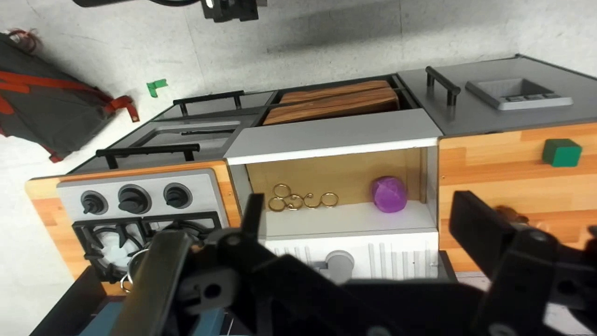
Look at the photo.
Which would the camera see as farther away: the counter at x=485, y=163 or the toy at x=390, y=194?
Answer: toy
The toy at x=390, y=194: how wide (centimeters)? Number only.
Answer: 6.5
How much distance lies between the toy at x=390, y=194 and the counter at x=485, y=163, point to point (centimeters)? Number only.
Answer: 16.7
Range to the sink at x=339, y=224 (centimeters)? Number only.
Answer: 62.7
